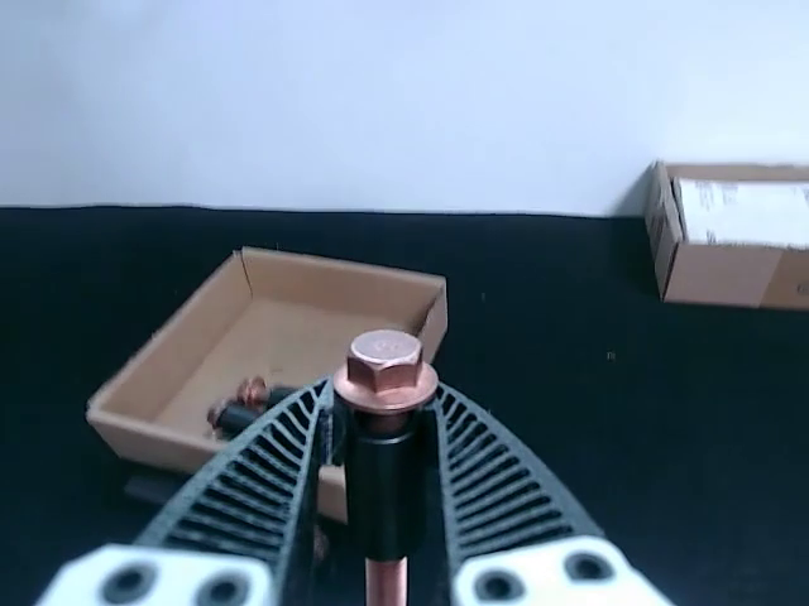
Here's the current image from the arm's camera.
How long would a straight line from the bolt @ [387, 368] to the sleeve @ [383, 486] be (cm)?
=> 2.7cm
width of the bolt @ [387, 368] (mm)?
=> 16mm
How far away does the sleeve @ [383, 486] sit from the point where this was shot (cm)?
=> 12.5cm
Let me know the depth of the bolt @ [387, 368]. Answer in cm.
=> 11.9cm
